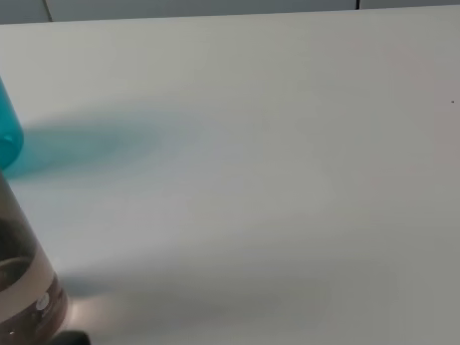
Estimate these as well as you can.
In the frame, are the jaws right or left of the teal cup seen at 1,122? right
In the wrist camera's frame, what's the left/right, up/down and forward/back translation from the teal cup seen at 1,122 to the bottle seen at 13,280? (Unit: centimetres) right by 7.9, down by 10.5 and back by 14.3
